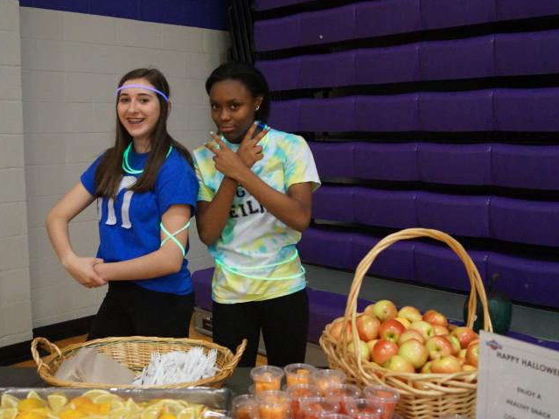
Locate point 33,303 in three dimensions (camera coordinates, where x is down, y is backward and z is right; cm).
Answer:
(62, -399, -163)

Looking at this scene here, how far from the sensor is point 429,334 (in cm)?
145

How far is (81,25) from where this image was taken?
4.11 m

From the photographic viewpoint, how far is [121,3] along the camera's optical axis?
14.2 feet

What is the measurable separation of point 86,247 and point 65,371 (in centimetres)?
304

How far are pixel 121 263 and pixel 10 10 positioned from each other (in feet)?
8.37

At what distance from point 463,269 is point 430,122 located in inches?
34.4

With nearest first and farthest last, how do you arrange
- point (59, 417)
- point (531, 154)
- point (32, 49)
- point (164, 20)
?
1. point (59, 417)
2. point (531, 154)
3. point (32, 49)
4. point (164, 20)

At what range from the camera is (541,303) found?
127 inches

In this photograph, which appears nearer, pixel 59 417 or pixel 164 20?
pixel 59 417

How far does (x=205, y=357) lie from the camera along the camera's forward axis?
1.45 meters

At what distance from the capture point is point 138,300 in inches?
72.9

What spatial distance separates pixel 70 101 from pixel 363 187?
2.06 meters

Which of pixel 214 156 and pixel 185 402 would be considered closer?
pixel 185 402

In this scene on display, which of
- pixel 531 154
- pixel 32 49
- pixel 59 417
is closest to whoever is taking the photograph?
pixel 59 417

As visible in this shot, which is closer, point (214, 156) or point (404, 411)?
point (404, 411)

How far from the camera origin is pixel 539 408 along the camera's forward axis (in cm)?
98

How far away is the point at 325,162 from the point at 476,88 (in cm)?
104

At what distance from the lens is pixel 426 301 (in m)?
3.41

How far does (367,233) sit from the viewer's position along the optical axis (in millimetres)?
4065

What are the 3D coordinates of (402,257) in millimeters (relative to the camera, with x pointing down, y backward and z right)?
(286, -3707, 734)

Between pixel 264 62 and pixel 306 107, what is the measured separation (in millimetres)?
542

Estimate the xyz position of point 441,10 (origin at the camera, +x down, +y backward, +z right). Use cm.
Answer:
(-115, -356, 93)
